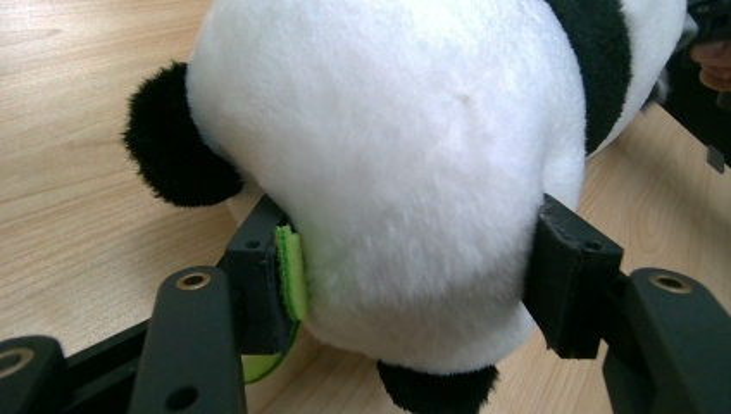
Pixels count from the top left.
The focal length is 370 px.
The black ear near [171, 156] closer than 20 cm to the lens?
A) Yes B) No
A) Yes
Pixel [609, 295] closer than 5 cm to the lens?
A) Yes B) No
B) No
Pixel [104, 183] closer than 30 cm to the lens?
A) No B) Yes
B) Yes
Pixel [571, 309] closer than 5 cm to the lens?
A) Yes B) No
B) No
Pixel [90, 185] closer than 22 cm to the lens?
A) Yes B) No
A) Yes
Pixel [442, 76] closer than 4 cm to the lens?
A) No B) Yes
A) No
